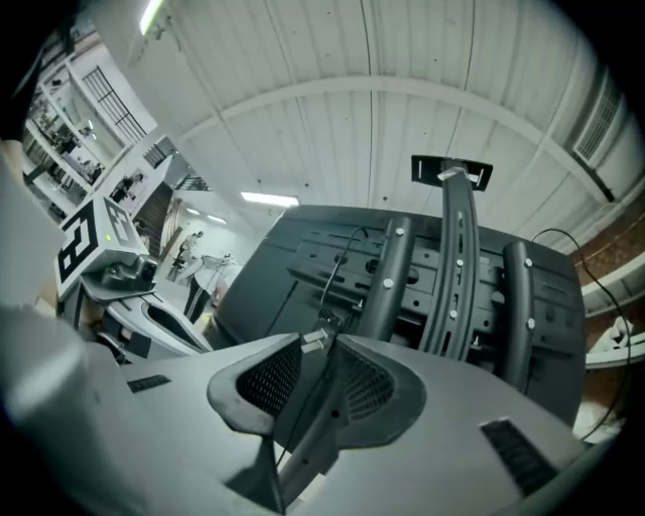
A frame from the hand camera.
How far is the screen stand at (453,263) from pixel (391,187)? (Unit: cm) Answer: 177.9 cm
Measure pixel (399,318) to pixel (422,254), straight line. (Unit: cm) Answer: 12.3 cm
What's the z-distance of the screen stand at (453,263) from the camera? (Unit: cm) Answer: 21.5 cm
which one is more distant pixel (422,254) or pixel (454,326) Answer: Pixel (422,254)
Distance of pixel (391,187) from the lens? (Unit: cm) Answer: 163.9 cm
I need to know if pixel (334,158) is closer than 400 cm to the camera. Answer: Yep
depth of pixel (346,210)
(Unit: cm) Answer: 55.2 cm
